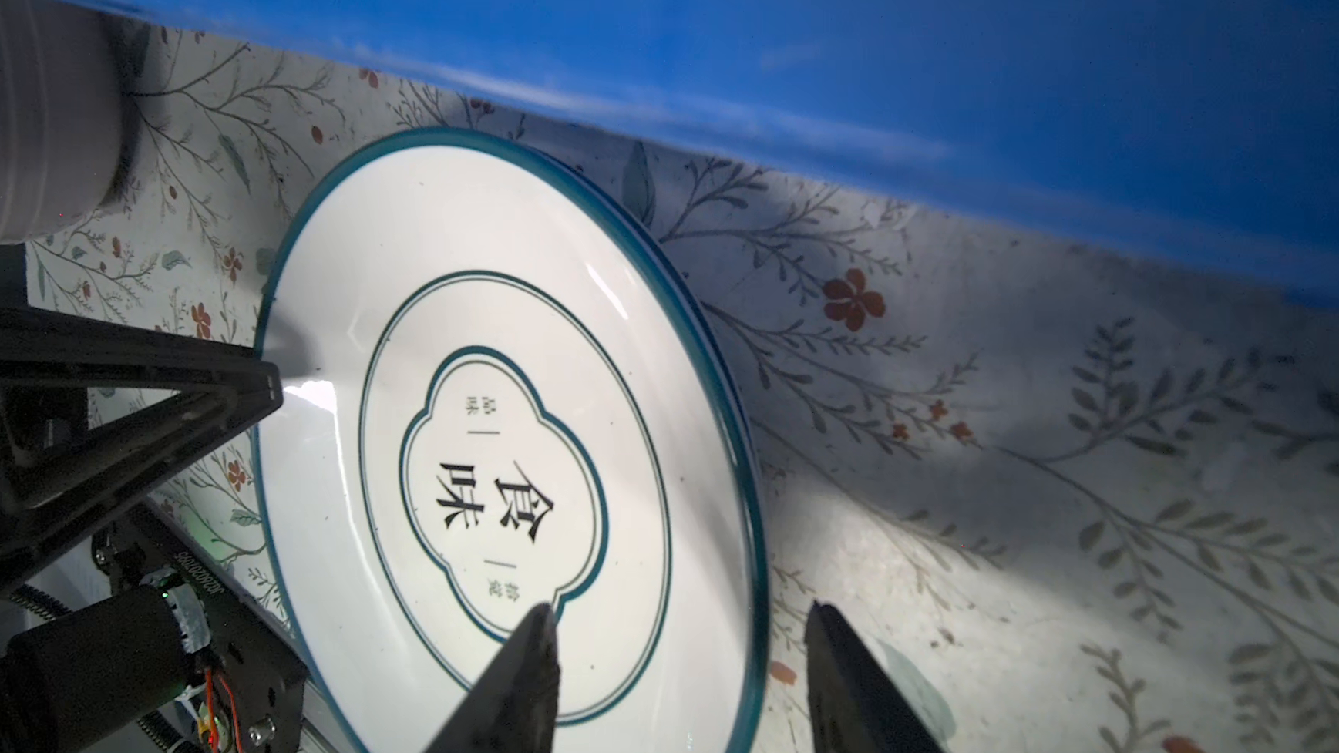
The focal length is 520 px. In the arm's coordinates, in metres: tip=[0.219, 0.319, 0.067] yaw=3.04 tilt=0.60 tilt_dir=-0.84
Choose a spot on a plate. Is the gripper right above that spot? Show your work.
Plate: pixel (504, 454)
Where the gripper would land: (732, 567)
Offset right in the image ≈ -0.075 m
Offset up in the image ≈ 0.013 m
Image right, in the arm's axes = (cos(yaw), sin(yaw)) = (cos(3.04), sin(3.04)) = (-0.995, 0.101)
Image up, in the arm's axes = (-sin(yaw), cos(yaw)) = (-0.101, -0.995)
Move = offset right × image right + offset up × image up = -0.075 × (-0.995, 0.101) + 0.013 × (-0.101, -0.995) = (0.073, -0.021) m
New position = tip + move = (0.219, 0.319) + (0.073, -0.021) = (0.292, 0.298) m
Distance to move = √(0.073² + (-0.021)²) = 0.076 m
Lined up (within 0.02 m)? 0.076 ≥ 0.02, so no
